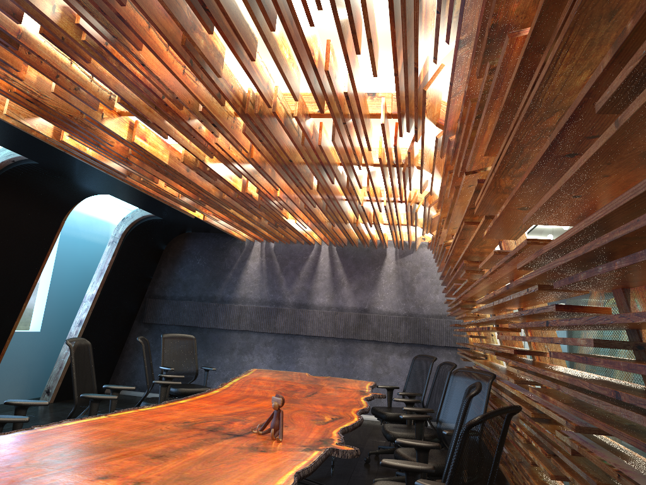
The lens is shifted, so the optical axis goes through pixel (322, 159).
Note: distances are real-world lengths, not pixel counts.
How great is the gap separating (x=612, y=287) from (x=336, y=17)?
1.65 metres

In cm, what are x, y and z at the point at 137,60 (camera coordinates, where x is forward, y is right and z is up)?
(328, -110, 59)

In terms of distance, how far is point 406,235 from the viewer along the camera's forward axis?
10.3m

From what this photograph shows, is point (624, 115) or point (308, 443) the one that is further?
point (308, 443)

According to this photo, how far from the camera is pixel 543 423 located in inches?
122

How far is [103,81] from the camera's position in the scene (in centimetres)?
363

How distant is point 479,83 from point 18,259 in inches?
263

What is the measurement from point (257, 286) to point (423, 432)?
5.73m

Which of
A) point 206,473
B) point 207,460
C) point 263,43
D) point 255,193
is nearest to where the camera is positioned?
point 206,473

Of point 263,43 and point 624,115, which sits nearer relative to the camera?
point 624,115

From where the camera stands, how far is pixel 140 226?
961 centimetres

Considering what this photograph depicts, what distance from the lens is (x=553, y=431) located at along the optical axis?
2.84 m

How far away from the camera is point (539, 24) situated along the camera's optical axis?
1.57 metres

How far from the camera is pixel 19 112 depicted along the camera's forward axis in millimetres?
4521

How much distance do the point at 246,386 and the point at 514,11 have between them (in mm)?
4986

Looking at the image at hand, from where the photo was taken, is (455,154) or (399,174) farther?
(399,174)

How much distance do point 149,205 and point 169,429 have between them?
5.35 meters

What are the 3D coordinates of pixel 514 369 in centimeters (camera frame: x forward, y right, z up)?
(340, 118, -129)

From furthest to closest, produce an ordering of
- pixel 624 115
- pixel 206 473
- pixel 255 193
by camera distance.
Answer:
pixel 255 193
pixel 206 473
pixel 624 115

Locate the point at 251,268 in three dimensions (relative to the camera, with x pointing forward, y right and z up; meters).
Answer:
(10.55, -1.36, -2.08)

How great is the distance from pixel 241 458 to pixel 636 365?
6.80ft

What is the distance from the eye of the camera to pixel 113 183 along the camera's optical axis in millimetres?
7084

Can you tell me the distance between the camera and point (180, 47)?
3160 millimetres
